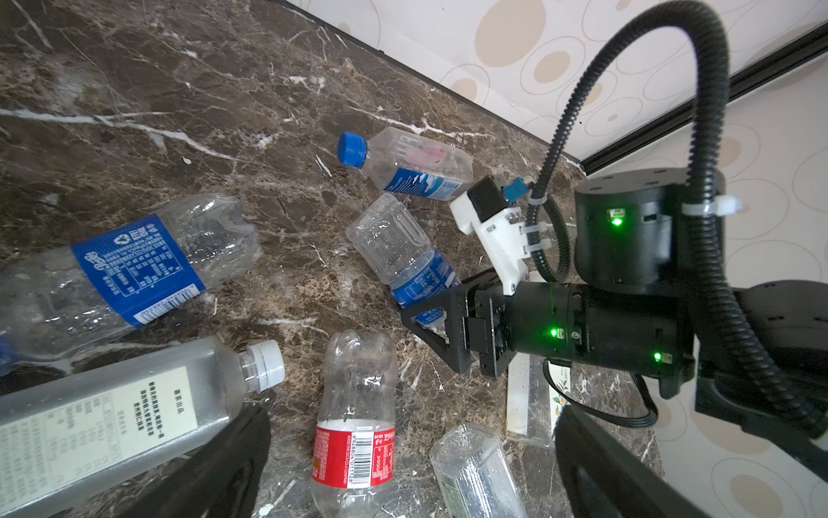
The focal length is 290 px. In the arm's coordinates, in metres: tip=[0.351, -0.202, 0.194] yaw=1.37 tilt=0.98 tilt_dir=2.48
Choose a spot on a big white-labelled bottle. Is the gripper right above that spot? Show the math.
Big white-labelled bottle: pixel (112, 417)
Spot straight below the gripper: (285, 400)
Gap right in the picture: about -0.093 m
Gap up in the picture: about -0.001 m
Picture right, in the arm's axes = (cos(yaw), sin(yaw)) = (cos(1.37), sin(1.37)) = (0.199, 0.980)
Picture up, in the arm's axes = (-sin(yaw), cos(yaw)) = (-0.980, 0.199)
Move = gap right * picture right + gap up * picture up = -0.093 * (0.199, 0.980) + (-0.001) * (-0.980, 0.199) = (-0.018, -0.091) m
Goal = tip + move = (0.351, -0.202) + (-0.018, -0.091) = (0.333, -0.293) m
Length of the move = sqrt((-0.018)^2 + (-0.091)^2) = 0.093 m
Lined up (within 0.02 m)? 0.093 >= 0.02, so no
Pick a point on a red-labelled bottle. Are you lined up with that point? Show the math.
Red-labelled bottle: pixel (354, 431)
Spot straight below the gripper: (285, 400)
Gap right in the picture: about 0.037 m
Gap up in the picture: about -0.017 m
Picture right, in the arm's axes = (cos(yaw), sin(yaw)) = (cos(1.37), sin(1.37)) = (0.199, 0.980)
Picture up, in the arm's axes = (-sin(yaw), cos(yaw)) = (-0.980, 0.199)
Move = gap right * picture right + gap up * picture up = 0.037 * (0.199, 0.980) + (-0.017) * (-0.980, 0.199) = (0.024, 0.033) m
Goal = tip + move = (0.351, -0.202) + (0.024, 0.033) = (0.375, -0.169) m
Length of the move = sqrt(0.024^2 + 0.033^2) = 0.041 m
Lined up (within 0.02 m)? 0.041 >= 0.02, so no
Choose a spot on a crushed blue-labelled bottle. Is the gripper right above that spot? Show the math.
Crushed blue-labelled bottle: pixel (130, 269)
Spot straight below the gripper: (285, 400)
Gap right in the picture: about -0.104 m
Gap up in the picture: about 0.070 m
Picture right, in the arm's axes = (cos(yaw), sin(yaw)) = (cos(1.37), sin(1.37)) = (0.199, 0.980)
Picture up, in the arm's axes = (-sin(yaw), cos(yaw)) = (-0.980, 0.199)
Move = gap right * picture right + gap up * picture up = -0.104 * (0.199, 0.980) + 0.070 * (-0.980, 0.199) = (-0.089, -0.088) m
Goal = tip + move = (0.351, -0.202) + (-0.089, -0.088) = (0.262, -0.290) m
Length of the move = sqrt((-0.089)^2 + (-0.088)^2) = 0.125 m
Lined up (within 0.02 m)? 0.125 >= 0.02, so no
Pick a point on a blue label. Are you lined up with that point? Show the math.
Blue label: pixel (426, 280)
Spot straight below the gripper: (285, 400)
Gap right in the picture: about 0.108 m
Gap up in the picture: about 0.100 m
Picture right, in the arm's axes = (cos(yaw), sin(yaw)) = (cos(1.37), sin(1.37)) = (0.199, 0.980)
Picture up, in the arm's axes = (-sin(yaw), cos(yaw)) = (-0.980, 0.199)
Move = gap right * picture right + gap up * picture up = 0.108 * (0.199, 0.980) + 0.100 * (-0.980, 0.199) = (-0.077, 0.126) m
Goal = tip + move = (0.351, -0.202) + (-0.077, 0.126) = (0.274, -0.076) m
Length of the move = sqrt((-0.077)^2 + 0.126^2) = 0.148 m
Lined up (within 0.02 m)? 0.148 >= 0.02, so no
